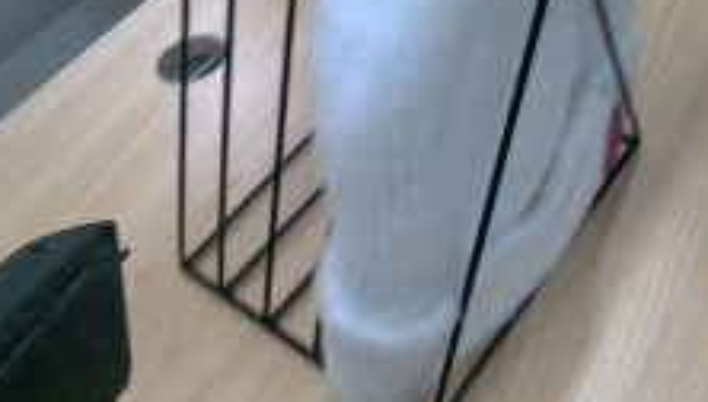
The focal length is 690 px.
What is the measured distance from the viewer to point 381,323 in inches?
10.01

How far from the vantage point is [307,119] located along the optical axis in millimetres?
408

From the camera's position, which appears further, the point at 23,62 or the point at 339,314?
the point at 23,62

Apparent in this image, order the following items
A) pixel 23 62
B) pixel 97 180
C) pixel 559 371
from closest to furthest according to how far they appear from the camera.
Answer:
pixel 559 371 → pixel 97 180 → pixel 23 62

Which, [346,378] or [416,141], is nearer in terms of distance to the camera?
[416,141]

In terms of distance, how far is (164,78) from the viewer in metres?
0.456

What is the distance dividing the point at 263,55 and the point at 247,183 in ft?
0.357

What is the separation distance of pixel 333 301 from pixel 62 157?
25.1cm

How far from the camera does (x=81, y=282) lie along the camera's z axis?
3.12 inches

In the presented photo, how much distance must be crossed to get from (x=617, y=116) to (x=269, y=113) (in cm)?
20.1

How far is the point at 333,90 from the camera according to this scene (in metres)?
0.215

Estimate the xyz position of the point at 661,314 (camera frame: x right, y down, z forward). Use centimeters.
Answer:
(13.2, 4.9, 29.6)

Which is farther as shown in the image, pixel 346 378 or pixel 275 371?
pixel 275 371

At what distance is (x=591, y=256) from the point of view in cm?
31.9

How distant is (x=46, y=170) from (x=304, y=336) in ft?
0.690

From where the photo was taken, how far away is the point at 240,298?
1.110 ft

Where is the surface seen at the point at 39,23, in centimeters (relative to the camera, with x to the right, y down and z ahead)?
(-73.4, -41.3, 160.8)

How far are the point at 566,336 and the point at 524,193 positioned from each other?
7.1 centimetres

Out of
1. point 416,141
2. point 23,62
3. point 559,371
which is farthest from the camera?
point 23,62

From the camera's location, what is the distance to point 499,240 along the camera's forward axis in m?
0.273

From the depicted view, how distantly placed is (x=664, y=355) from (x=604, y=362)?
0.025 meters

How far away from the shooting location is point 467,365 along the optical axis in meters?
0.297

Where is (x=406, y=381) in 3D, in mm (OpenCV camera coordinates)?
(21, 71, 273)
